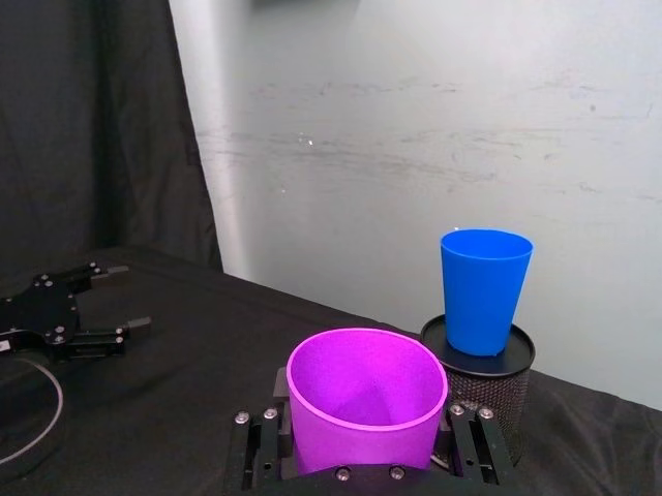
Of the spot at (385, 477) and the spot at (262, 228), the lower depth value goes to the spot at (385, 477).
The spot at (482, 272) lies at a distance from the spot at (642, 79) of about 46 centimetres.
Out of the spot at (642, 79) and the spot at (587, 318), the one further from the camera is the spot at (587, 318).
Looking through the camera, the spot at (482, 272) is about 27 centimetres away.
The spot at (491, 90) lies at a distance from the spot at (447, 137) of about 10 centimetres.
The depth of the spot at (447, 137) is 69 centimetres.
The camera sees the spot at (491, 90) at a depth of 62 centimetres.
